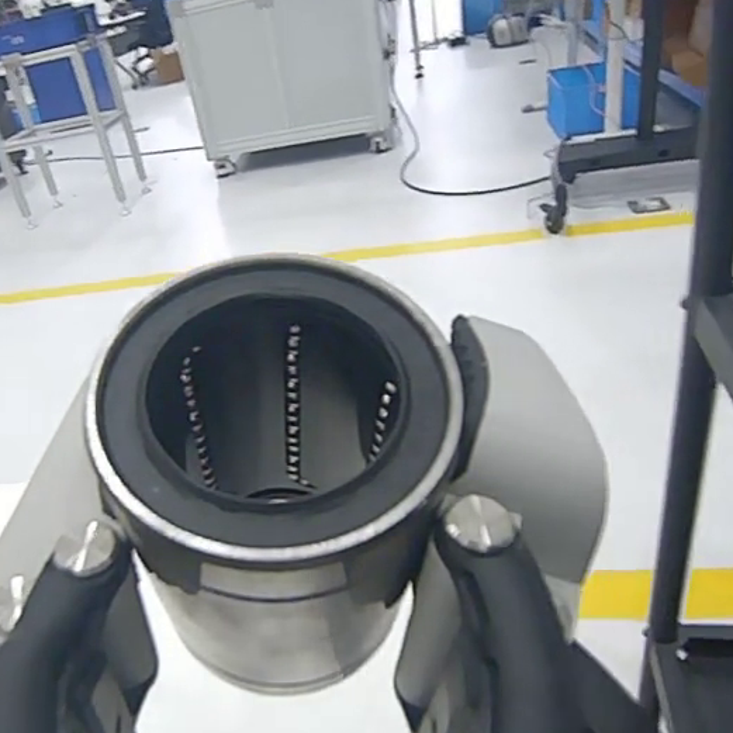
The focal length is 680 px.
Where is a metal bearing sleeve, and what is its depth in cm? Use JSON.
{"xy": [279, 573], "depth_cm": 8.0}
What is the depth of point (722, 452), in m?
1.28
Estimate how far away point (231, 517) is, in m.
0.08
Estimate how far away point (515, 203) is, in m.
2.39
